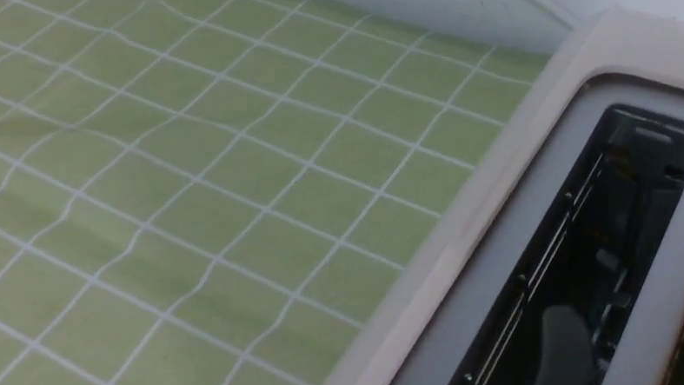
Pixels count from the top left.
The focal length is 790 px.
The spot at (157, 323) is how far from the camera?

410 millimetres

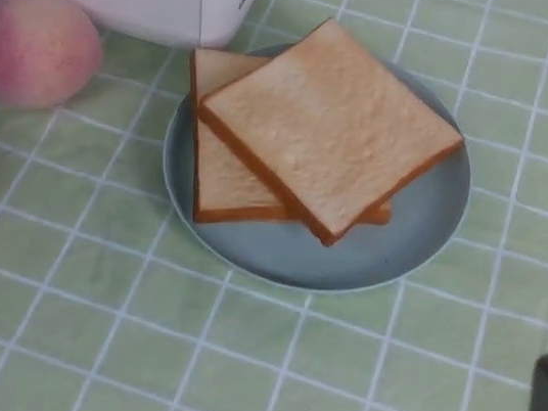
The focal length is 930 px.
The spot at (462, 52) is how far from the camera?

644 millimetres

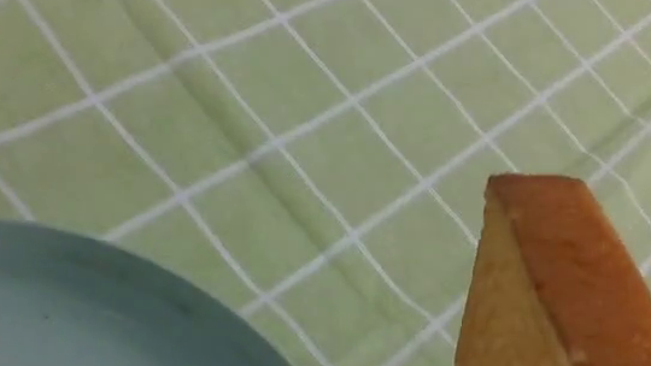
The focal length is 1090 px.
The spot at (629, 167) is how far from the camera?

529 millimetres

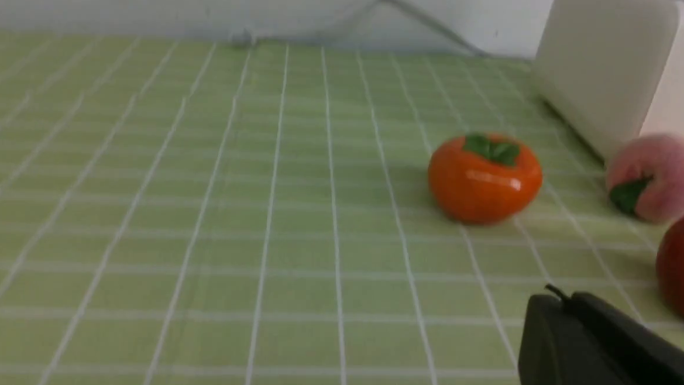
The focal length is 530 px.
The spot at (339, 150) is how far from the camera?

490 millimetres

